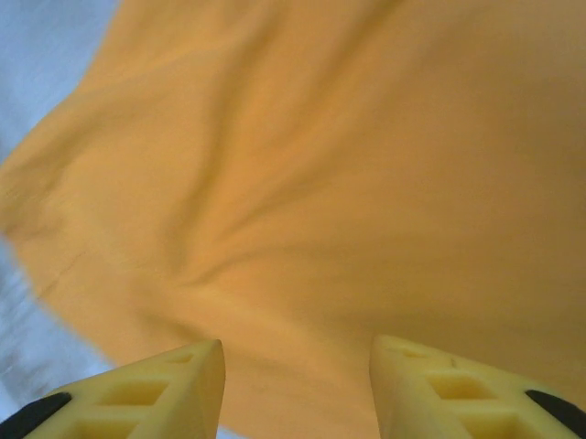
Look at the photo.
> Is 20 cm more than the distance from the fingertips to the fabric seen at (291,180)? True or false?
True.
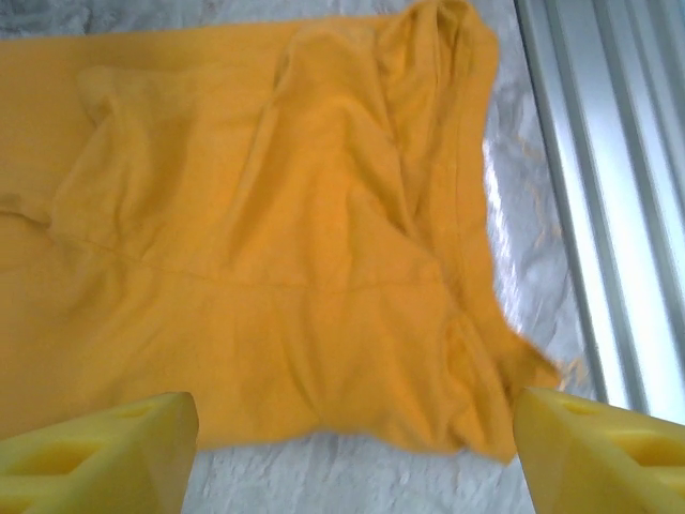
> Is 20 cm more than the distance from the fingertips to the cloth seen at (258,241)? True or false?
True.
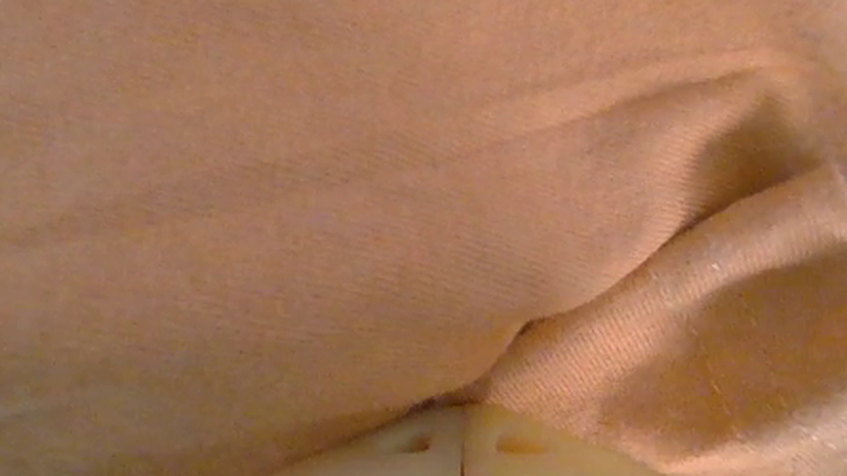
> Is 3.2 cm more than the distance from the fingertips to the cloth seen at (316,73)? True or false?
False.
